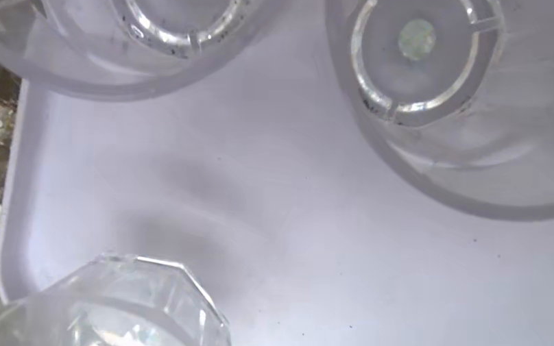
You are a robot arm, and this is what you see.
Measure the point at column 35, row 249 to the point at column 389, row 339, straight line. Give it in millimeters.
155 millimeters
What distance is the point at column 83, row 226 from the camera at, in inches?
7.4 inches
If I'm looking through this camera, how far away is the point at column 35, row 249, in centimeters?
18.7 centimeters
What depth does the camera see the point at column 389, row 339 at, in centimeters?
19.6 centimeters
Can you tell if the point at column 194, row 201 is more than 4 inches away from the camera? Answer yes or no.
Yes
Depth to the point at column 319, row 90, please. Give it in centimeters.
18.3 centimeters
